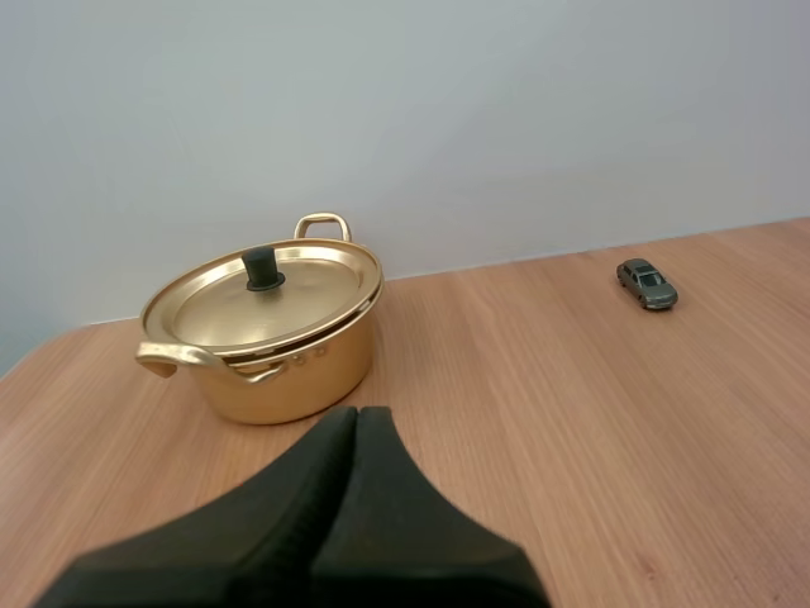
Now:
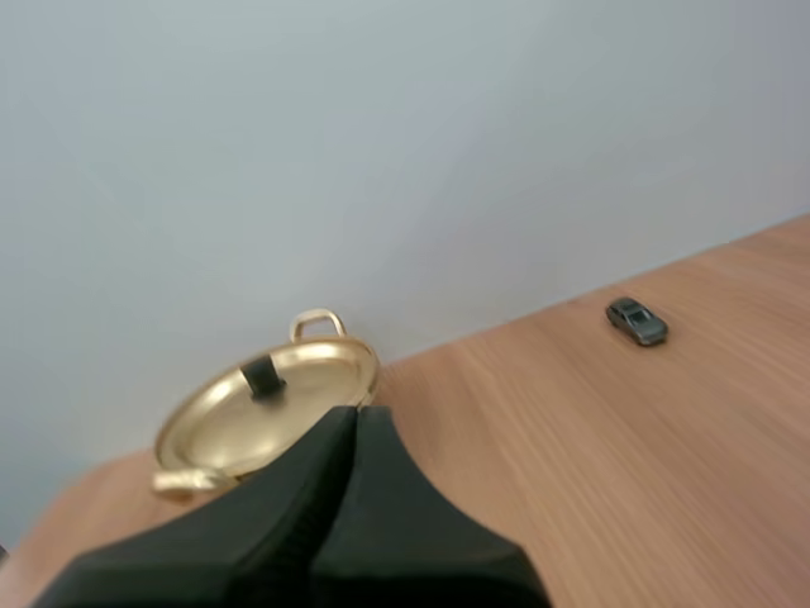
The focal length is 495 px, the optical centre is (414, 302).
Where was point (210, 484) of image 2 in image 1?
[196, 359]
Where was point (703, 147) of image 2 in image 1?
[756, 119]
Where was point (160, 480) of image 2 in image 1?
[144, 348]
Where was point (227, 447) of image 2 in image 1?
[216, 328]
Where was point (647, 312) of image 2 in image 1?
[659, 277]
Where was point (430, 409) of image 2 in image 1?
[423, 332]
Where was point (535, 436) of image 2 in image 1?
[525, 375]
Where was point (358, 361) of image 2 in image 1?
[362, 270]
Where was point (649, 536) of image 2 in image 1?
[621, 486]
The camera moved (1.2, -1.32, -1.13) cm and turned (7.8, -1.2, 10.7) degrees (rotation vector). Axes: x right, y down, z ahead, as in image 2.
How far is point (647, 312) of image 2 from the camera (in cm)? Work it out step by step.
Same point in image 1: (659, 277)
Lens distortion: small
Corrected for the turn = (659, 277) rotated by (-7.8, 1.2, -10.7) degrees = (668, 298)
Parallax in x = 668 − 647 = 21 px
Pixels from centre = 668 − 414 = 254 px
Depth = (focal length × move right − pixels from centre × move ahead) / parallax = (495 × 1.2 − 254 × (-1.13)) / 21 = (594 − (-287.02)) / 21 = 881.02 / 21 = 42.0 cm
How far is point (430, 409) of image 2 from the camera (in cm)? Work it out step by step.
Same point in image 1: (423, 332)
Lens distortion: small
Corrected for the turn = (423, 332) rotated by (-7.8, 1.2, -10.7) degrees = (445, 397)
Parallax in x = 445 − 430 = 15 px
Pixels from centre = 445 − 414 = 31 px
Depth = (focal length × move right − pixels from centre × move ahead) / parallax = (495 × 1.2 − 31 × (-1.13)) / 15 = (594 − (-35.03)) / 15 = 629.03 / 15 = 41.9 cm
